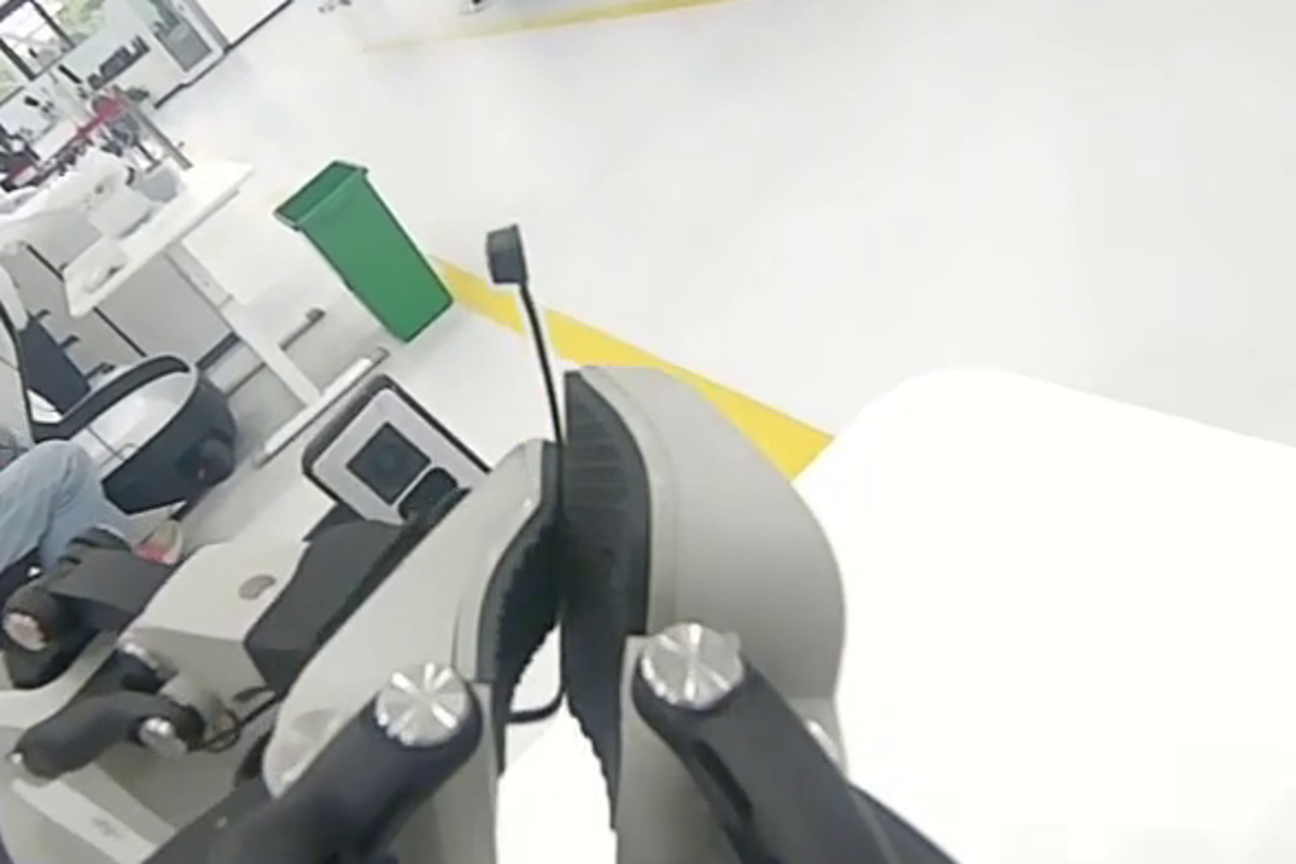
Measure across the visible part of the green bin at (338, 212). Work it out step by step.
Real size ≈ 49.1 cm
Edge pixels: (311, 183), (438, 316)
Apparent size = √((438 − 311)² + (316 − 183)²) = 184 px
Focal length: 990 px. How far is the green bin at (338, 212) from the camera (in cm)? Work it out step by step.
Distance = focal length × real size ÷ apparent size = 990 × 49.1 ÷ 184 = 264.2 cm
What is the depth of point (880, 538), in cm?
46.8
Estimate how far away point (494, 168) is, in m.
3.445
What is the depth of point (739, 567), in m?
0.100
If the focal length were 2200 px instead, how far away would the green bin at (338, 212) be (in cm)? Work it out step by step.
Distance = focal length × real size ÷ apparent size = 2200 × 49.1 ÷ 184 = 587.1 cm
